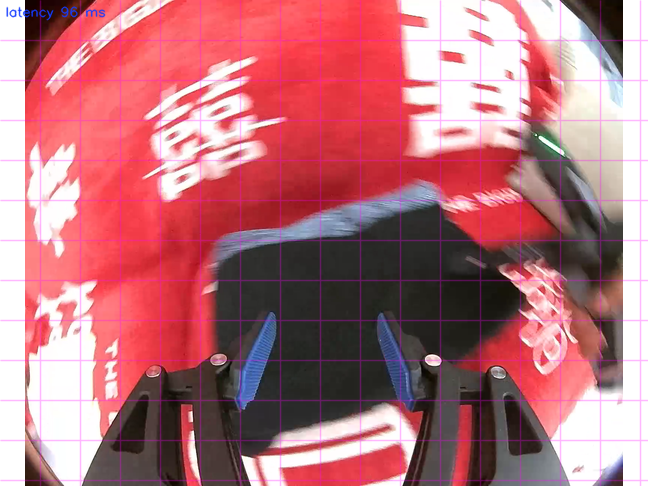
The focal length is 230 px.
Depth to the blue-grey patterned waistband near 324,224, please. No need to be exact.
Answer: 25 cm
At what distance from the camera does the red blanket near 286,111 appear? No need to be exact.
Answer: 23 cm
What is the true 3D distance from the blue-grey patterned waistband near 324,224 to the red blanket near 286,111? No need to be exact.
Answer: 14 cm
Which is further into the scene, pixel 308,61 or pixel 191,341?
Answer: pixel 191,341
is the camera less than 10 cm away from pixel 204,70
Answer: no
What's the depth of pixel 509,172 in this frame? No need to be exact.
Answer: 35 cm
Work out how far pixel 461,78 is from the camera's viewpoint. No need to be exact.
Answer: 23 cm
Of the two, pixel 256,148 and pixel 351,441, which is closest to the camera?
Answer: pixel 351,441
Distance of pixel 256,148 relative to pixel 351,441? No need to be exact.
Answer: 34 cm
